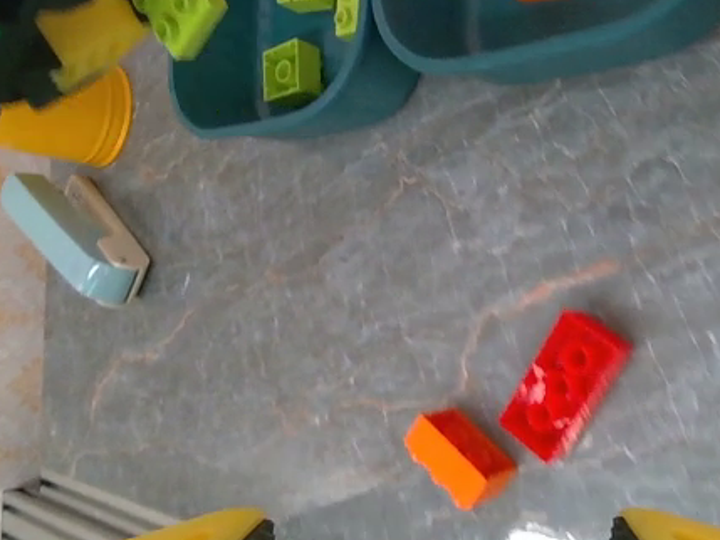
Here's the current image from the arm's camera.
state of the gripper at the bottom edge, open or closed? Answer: Open
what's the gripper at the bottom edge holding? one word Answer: Nothing
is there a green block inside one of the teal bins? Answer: Yes, there's a green block in a teal bin.
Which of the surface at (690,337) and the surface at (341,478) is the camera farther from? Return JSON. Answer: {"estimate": "surface at (341,478)"}
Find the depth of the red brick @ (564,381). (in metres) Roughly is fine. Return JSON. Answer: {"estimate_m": 0.29}
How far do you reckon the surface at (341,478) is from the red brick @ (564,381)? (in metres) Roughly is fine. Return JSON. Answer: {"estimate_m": 0.17}
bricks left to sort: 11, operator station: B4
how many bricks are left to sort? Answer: 11 bricks
